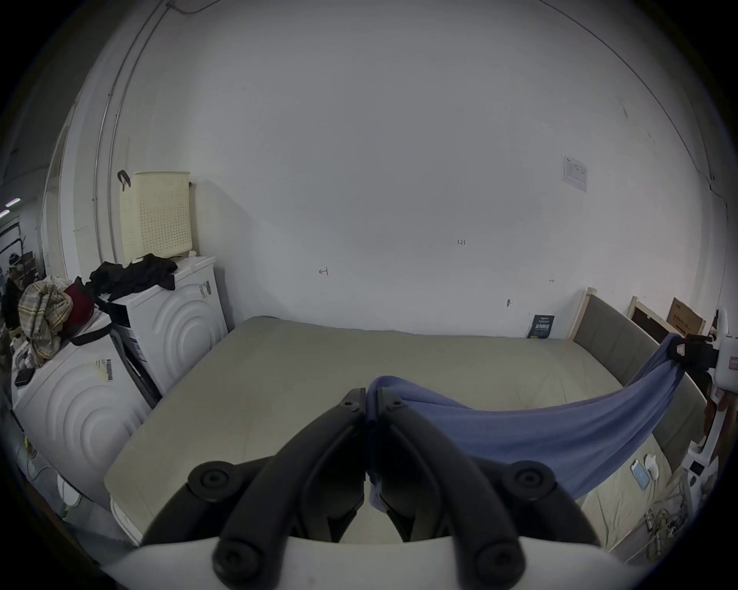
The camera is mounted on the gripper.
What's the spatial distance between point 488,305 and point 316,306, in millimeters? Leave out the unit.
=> 904
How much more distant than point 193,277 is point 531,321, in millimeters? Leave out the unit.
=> 243
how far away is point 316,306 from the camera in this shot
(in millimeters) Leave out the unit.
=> 1121
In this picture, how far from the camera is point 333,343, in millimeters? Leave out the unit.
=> 946
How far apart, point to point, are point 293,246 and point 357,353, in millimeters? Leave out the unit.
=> 591
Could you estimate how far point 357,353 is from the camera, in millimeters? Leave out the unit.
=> 892
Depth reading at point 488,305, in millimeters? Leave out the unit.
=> 1037
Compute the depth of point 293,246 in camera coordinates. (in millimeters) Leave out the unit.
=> 1010
